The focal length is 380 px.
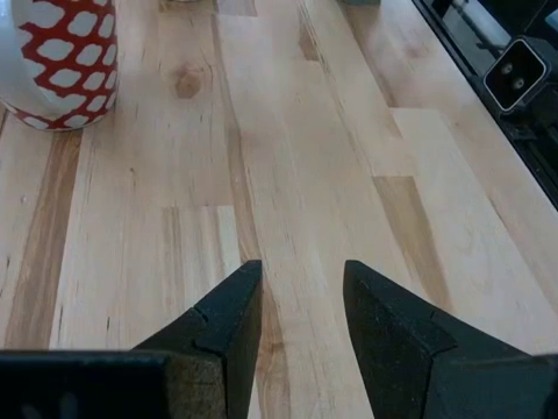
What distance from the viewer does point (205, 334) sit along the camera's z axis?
0.06m

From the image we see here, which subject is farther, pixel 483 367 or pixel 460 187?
pixel 460 187

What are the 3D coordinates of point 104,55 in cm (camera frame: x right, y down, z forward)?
(-9.5, -8.4, 20.3)

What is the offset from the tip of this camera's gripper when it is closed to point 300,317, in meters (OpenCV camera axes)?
(0.002, 0.033, 0.077)

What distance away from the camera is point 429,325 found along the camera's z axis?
0.07 meters

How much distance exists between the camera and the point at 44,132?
22.4 cm

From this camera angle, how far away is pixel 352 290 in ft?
0.31

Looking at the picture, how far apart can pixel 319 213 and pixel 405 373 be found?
0.16m

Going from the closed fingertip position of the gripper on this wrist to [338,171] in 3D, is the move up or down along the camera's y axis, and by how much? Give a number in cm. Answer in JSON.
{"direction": "up", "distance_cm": 4.5}

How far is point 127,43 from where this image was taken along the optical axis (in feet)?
0.95

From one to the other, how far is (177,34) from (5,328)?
0.807ft

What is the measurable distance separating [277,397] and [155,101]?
0.20 m

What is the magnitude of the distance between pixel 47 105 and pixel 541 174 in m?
0.32

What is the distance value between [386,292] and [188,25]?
308 millimetres

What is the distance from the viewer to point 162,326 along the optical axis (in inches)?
6.77

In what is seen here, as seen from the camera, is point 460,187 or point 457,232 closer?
point 457,232

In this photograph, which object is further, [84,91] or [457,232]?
[457,232]

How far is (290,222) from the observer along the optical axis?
0.22 m

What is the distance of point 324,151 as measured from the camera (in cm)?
25.8

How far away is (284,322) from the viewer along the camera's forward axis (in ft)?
0.60

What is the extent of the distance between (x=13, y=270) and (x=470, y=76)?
377 millimetres

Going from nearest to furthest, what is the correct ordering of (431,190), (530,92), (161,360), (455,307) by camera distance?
(161,360) < (455,307) < (431,190) < (530,92)

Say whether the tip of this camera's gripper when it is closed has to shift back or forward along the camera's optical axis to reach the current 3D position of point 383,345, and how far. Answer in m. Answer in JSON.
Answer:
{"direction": "back", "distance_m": 0.031}

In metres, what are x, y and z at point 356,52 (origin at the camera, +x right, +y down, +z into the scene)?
(0.069, -0.140, 0.337)

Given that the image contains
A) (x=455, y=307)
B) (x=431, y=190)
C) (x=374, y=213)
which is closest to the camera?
(x=455, y=307)

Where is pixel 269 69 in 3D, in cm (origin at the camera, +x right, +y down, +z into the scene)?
(-0.8, -11.2, 30.0)

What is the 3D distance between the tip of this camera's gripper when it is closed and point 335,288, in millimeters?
95
